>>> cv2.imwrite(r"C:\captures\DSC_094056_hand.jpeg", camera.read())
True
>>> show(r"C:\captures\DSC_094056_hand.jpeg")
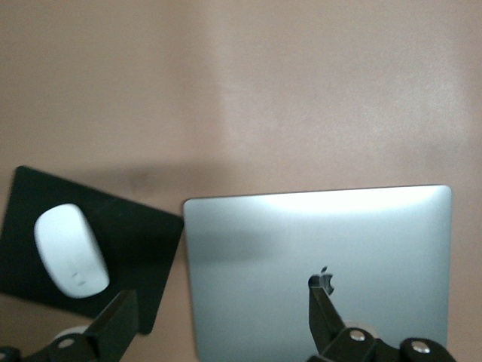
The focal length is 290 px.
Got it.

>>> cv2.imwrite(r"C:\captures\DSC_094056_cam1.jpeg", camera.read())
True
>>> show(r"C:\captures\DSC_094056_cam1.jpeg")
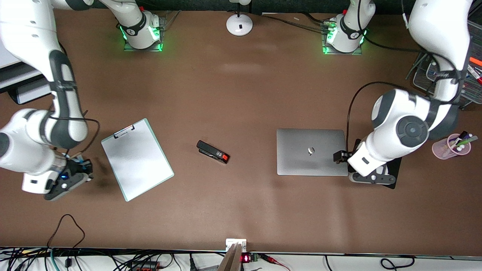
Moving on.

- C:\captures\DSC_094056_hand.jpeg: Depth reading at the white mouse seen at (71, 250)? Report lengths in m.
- approx. 0.326 m
